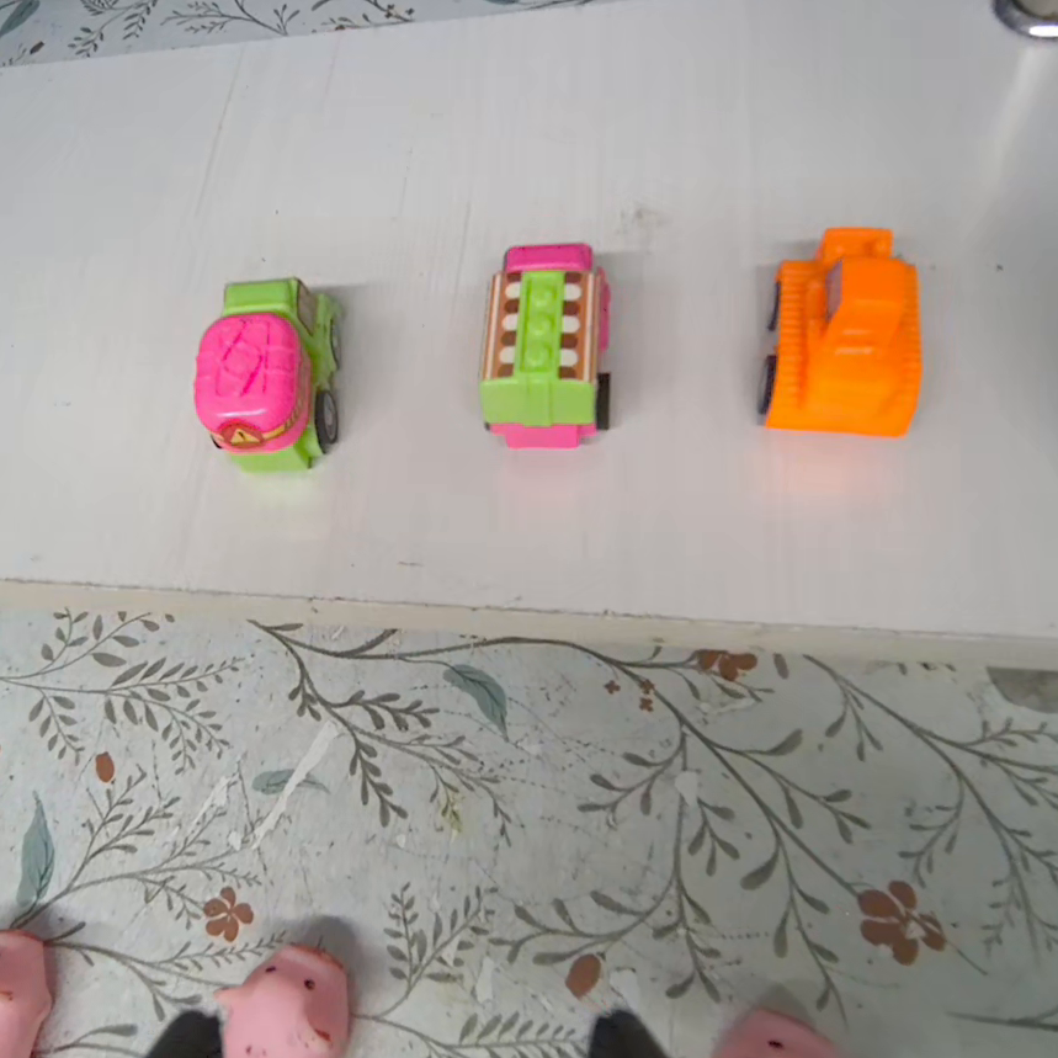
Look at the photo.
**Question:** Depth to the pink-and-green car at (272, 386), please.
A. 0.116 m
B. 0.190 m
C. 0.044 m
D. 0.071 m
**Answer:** B.

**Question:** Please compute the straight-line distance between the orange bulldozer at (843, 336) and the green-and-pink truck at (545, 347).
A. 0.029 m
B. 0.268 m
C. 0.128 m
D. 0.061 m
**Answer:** D.

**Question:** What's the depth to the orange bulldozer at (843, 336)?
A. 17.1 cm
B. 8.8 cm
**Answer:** A.

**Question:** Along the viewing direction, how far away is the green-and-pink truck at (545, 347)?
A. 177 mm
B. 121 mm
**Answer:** A.

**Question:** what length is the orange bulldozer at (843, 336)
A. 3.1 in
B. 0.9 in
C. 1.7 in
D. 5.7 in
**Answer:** C.

